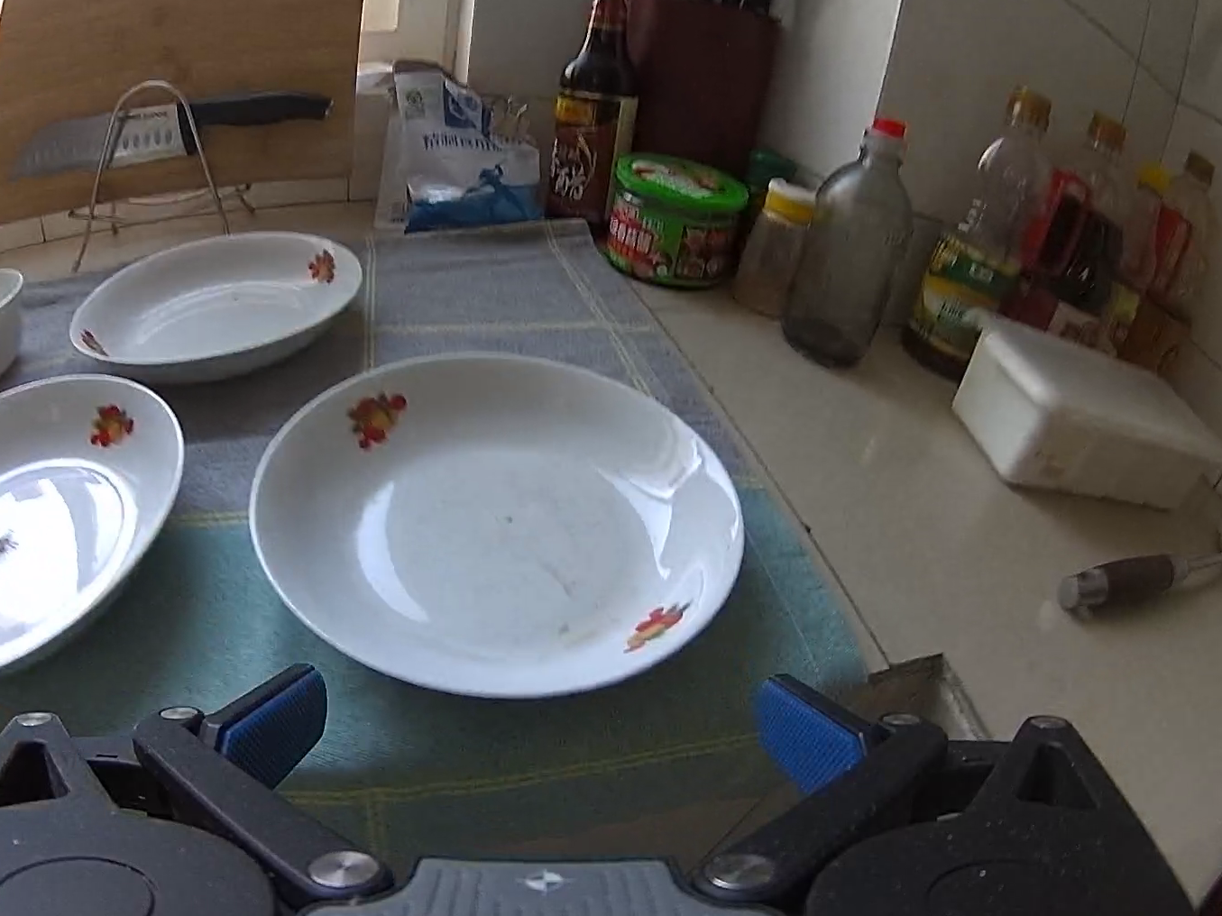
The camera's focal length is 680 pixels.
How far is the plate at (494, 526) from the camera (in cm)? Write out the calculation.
Physical size ~ 17.6 cm
Edge pixels: (251, 501), (743, 550)
Apparent size = sqrt((743 - 251)**2 + (550 - 501)**2) = 494 px
Distance = focal length * physical size / apparent size = 680 * 17.6 / 494 = 24.2 cm
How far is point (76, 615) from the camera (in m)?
0.17
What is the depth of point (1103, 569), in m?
0.28
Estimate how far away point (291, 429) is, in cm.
25.6
